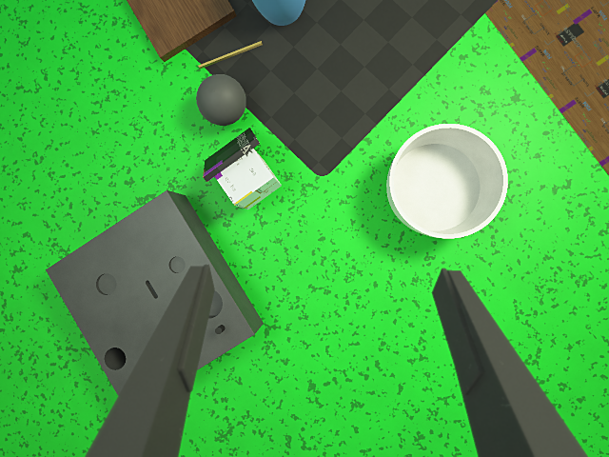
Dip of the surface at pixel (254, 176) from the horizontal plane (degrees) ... 0
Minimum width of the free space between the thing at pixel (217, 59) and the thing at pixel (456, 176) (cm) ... 21.5
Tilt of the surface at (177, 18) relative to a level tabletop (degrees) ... 0
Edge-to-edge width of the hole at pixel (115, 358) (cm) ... 2.5
